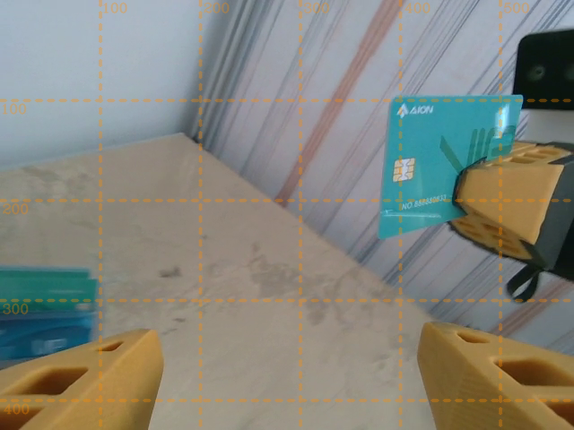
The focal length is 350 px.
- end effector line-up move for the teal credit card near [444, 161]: Right: 0.065 m, up: 0.028 m
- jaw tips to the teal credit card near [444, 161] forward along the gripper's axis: 0.070 m
